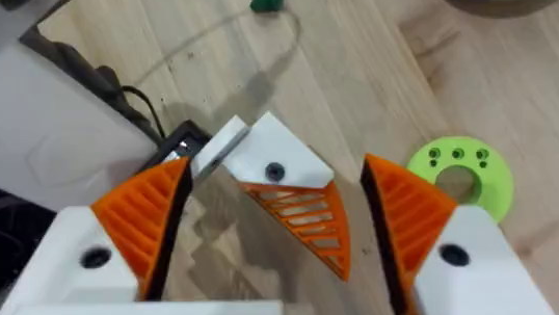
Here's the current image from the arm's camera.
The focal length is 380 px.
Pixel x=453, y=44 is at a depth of 0.364m.
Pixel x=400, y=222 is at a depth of 0.133m.
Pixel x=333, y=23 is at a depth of 0.383m.
